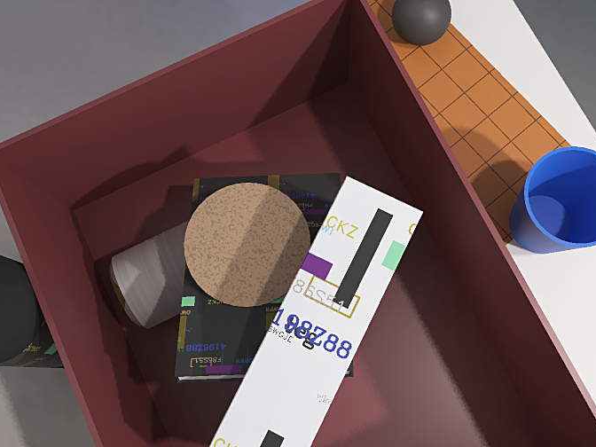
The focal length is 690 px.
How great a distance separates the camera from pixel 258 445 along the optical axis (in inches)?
17.45

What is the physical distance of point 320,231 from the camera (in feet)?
1.549

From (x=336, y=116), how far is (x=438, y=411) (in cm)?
28.9

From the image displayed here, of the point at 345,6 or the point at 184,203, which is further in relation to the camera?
the point at 184,203

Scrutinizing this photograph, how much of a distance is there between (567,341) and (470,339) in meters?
0.086

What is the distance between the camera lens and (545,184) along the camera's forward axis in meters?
0.611

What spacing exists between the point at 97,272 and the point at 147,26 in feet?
3.069

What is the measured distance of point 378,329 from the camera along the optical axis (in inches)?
24.30

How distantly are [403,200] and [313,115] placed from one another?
0.394 feet

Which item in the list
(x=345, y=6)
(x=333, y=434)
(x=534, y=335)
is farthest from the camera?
(x=333, y=434)

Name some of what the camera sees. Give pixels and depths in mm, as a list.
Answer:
- coaster (247,244): 518 mm
- cup (569,202): 620 mm
- ball (421,20): 630 mm

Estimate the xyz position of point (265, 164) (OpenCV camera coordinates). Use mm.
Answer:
(-31, -56, 657)

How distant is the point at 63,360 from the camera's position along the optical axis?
18.04 inches

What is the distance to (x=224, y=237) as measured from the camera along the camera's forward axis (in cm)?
51.9

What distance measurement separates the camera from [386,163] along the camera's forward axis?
65.1 cm

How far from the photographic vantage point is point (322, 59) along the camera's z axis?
0.599 meters

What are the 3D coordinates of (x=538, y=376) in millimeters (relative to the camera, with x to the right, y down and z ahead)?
(180, 114, 511)

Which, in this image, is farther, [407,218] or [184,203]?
[184,203]
